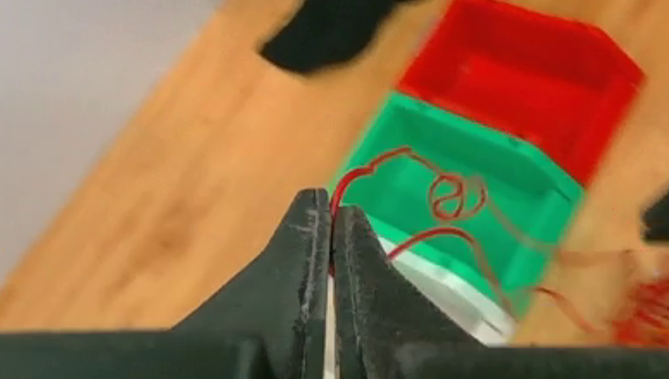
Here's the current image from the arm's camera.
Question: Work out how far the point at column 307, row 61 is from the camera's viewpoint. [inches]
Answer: In this image, the depth of the point at column 307, row 61 is roughly 31 inches.

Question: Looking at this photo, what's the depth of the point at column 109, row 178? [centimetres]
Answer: Looking through the camera, the point at column 109, row 178 is about 83 centimetres away.

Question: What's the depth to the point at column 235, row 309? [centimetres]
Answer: The point at column 235, row 309 has a depth from the camera of 9 centimetres.

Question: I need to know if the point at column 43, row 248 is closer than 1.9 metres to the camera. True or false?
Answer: true

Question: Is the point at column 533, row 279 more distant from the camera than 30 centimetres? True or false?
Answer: true

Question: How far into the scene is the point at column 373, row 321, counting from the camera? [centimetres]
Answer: Along the camera's viewing axis, the point at column 373, row 321 is 9 centimetres out.

